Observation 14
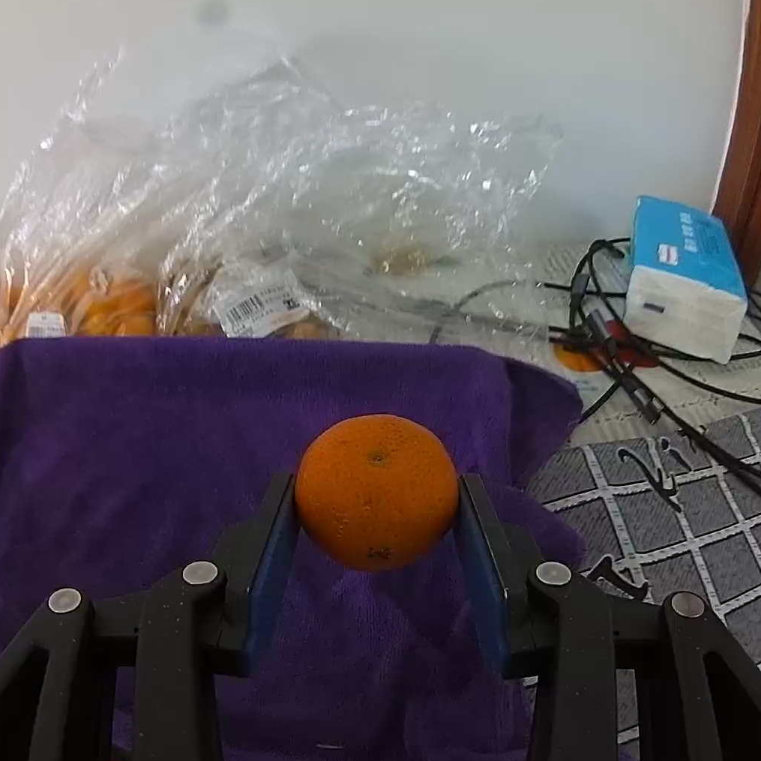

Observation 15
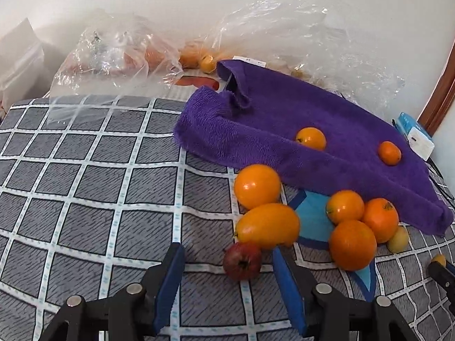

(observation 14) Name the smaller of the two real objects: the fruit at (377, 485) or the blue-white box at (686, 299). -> The fruit
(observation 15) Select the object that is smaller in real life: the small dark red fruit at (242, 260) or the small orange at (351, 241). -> The small dark red fruit
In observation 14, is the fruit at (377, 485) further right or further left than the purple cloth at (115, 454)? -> Right
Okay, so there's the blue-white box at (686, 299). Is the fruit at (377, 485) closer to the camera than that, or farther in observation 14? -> Closer
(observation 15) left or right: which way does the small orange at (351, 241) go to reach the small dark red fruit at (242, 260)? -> Left
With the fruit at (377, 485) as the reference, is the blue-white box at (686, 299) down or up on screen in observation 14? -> Up
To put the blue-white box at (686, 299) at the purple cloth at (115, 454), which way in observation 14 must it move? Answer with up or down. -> Down
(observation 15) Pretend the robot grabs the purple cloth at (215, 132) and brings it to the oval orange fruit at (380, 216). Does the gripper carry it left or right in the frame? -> Right
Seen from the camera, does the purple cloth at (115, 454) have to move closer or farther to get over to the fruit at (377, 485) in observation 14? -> Closer
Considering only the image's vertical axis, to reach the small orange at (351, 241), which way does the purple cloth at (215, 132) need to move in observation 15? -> Down
